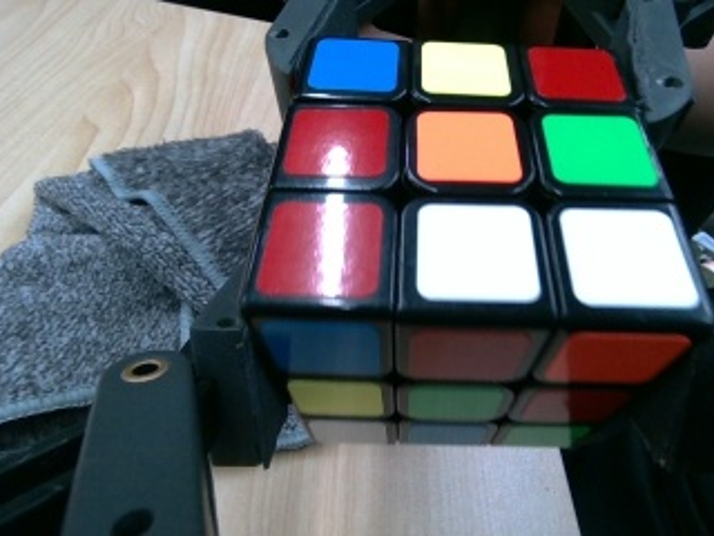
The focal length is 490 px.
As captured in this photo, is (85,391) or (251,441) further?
(85,391)

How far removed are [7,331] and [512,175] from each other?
0.553 ft

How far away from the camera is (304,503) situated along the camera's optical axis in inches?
6.55

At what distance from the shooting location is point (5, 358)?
0.16m

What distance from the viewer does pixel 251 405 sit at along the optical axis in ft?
0.24

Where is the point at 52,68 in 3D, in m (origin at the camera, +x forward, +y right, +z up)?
(0.333, -0.199, 0.132)

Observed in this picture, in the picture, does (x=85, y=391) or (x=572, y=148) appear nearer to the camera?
(x=572, y=148)

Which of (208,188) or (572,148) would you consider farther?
(208,188)

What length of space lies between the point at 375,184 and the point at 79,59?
14.20 inches

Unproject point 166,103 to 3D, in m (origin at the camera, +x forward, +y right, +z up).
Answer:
(0.326, -0.124, 0.107)

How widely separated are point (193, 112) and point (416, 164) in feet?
0.94

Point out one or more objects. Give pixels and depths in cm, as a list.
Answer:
- cube [474, 222]: 6.8 cm
- cloth [88, 280]: 19.2 cm

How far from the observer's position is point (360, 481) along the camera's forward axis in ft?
0.57

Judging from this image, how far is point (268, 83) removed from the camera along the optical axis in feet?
1.20

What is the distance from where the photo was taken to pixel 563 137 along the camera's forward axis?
74 mm

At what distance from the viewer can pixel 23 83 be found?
31.6cm

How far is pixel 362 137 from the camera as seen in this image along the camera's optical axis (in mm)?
78
